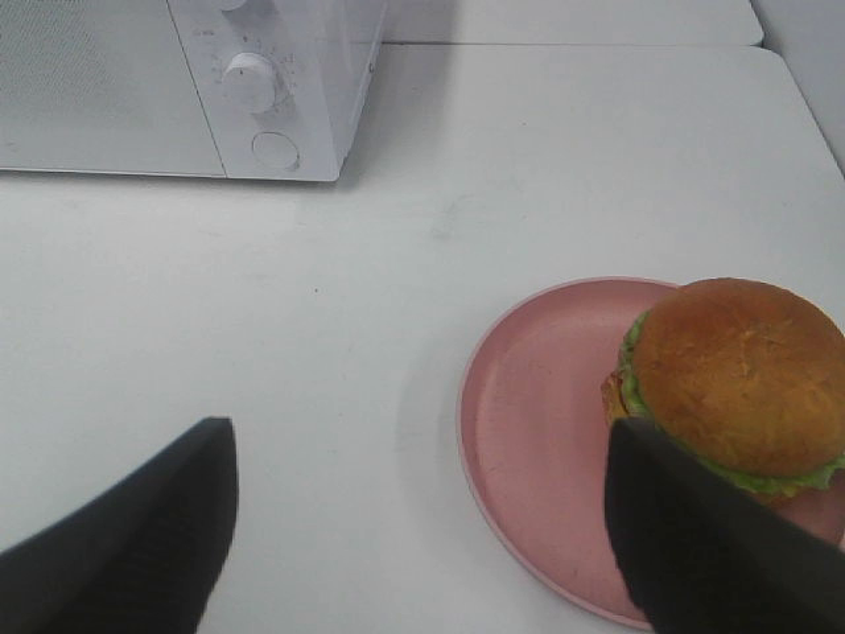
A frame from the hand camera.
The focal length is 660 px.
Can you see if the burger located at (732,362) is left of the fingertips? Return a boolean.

false

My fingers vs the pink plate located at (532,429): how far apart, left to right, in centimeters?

Should be 6.9 centimeters right.

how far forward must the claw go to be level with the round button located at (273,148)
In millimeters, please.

The round button located at (273,148): 414 millimeters.

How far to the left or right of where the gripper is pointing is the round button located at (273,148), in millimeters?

Around 105 millimeters left.

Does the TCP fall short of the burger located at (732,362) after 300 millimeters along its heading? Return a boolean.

false

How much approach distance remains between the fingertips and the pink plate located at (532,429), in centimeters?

22.8 centimeters from the fingertips.

